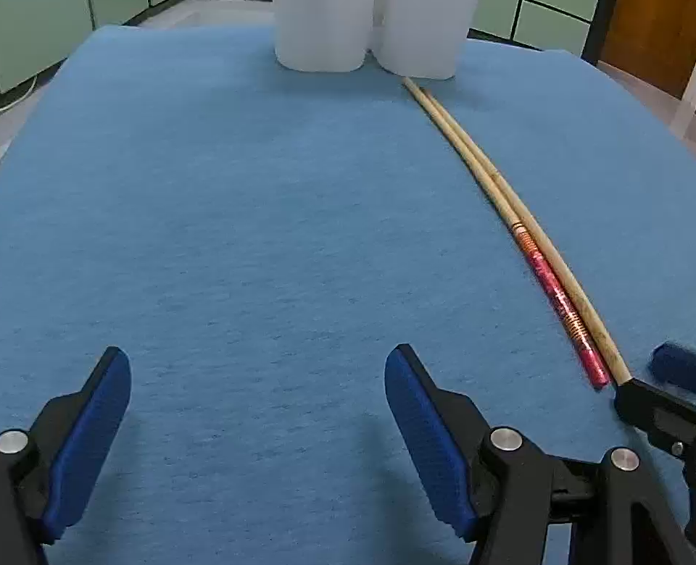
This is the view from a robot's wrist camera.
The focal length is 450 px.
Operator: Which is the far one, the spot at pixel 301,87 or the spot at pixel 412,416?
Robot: The spot at pixel 301,87.
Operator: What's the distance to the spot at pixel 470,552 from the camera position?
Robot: 0.112 metres.
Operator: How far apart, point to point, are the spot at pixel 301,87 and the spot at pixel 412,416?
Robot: 0.230 metres.
